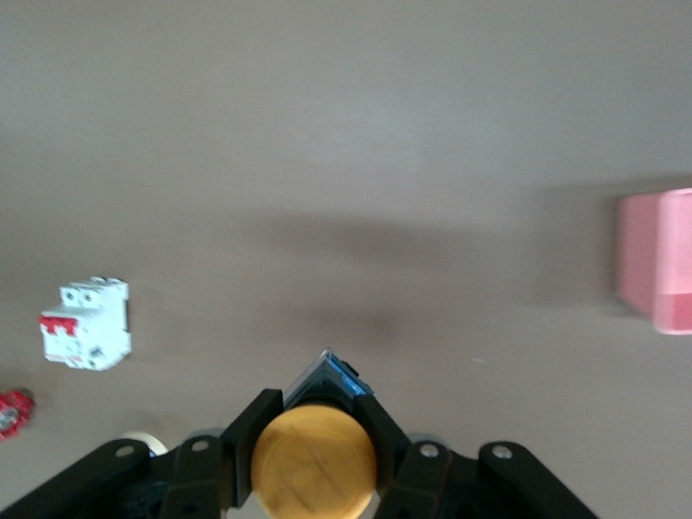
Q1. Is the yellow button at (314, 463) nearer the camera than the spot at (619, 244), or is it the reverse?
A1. the yellow button at (314, 463)

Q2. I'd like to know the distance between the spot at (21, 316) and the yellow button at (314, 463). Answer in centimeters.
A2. 44.5 cm

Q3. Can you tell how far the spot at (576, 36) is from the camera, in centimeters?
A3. 34.0 cm

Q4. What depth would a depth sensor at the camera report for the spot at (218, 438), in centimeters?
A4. 11.8 cm

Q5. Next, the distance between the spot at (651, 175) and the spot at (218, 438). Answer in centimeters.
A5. 40.1 cm

